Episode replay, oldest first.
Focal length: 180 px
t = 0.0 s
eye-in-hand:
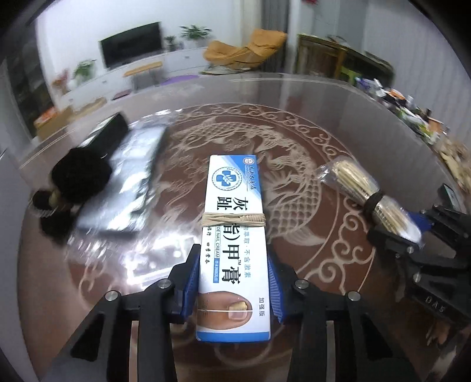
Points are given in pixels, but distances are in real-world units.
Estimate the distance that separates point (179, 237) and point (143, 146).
Roughly 4.8 inches

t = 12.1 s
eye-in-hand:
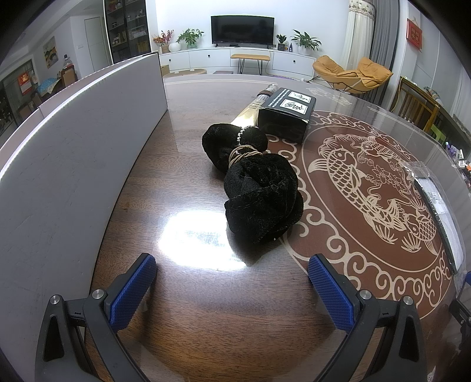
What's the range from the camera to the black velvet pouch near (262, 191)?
Roughly 4.0 inches

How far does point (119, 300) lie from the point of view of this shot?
Roughly 2.4 inches

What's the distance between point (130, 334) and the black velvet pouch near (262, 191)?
Roughly 5.1 inches

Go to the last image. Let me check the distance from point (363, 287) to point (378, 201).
Roughly 3.9 inches

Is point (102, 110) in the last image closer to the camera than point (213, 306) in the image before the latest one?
Nope

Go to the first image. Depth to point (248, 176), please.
Roughly 5.6 inches

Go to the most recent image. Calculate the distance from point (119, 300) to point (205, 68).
Roughly 117.3 inches

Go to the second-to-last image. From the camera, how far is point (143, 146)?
Roughly 7.4 inches

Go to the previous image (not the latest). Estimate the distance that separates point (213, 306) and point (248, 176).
Roughly 3.8 inches

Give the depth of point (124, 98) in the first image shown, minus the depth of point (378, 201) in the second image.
8.0 inches

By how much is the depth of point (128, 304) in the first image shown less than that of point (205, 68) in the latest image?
82.5 inches

